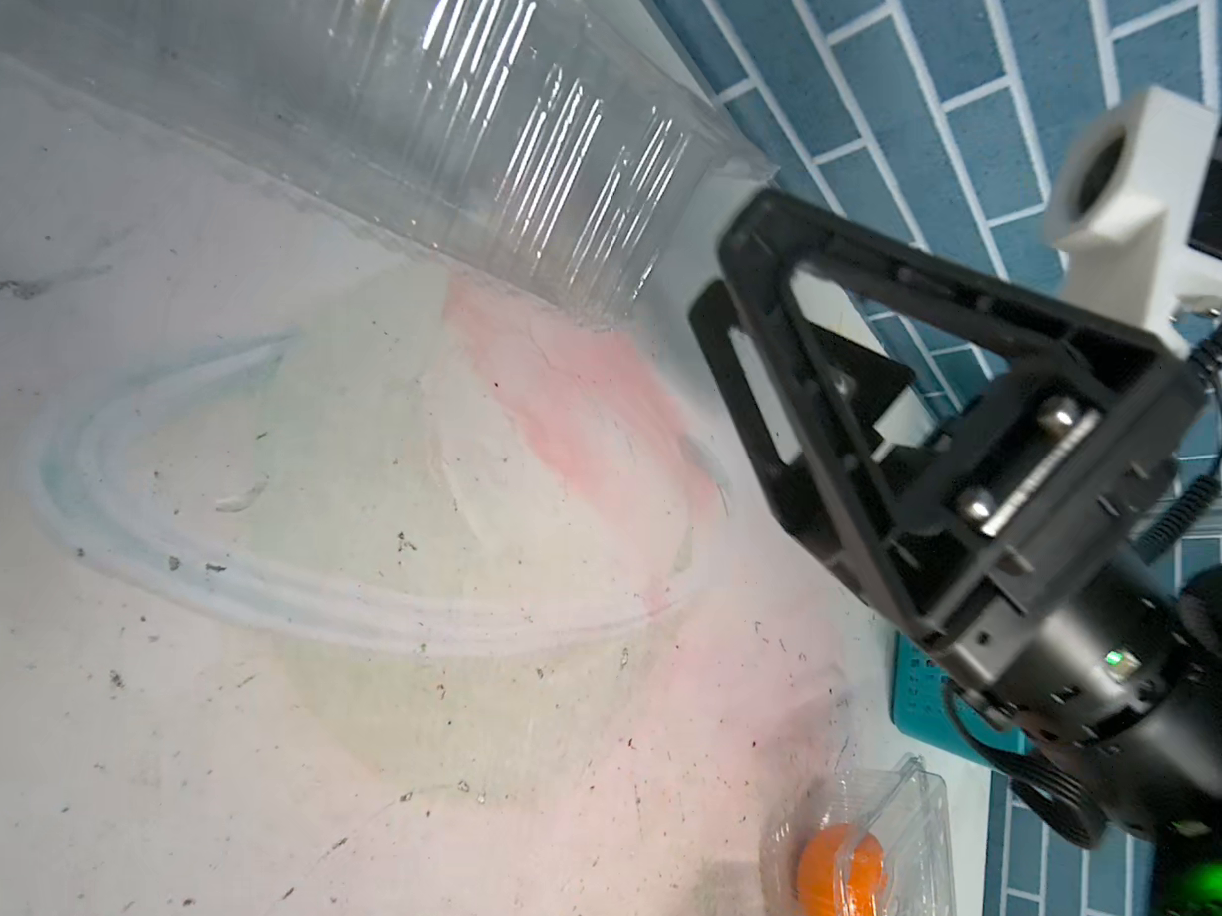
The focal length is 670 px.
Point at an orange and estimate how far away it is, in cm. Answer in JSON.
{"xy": [835, 908], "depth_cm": 39.1}
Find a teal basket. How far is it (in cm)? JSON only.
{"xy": [922, 721], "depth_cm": 51.7}
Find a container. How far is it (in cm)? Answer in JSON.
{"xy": [396, 59], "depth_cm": 22.6}
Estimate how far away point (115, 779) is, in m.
0.167
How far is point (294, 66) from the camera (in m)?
0.201
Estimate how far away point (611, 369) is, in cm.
30.5
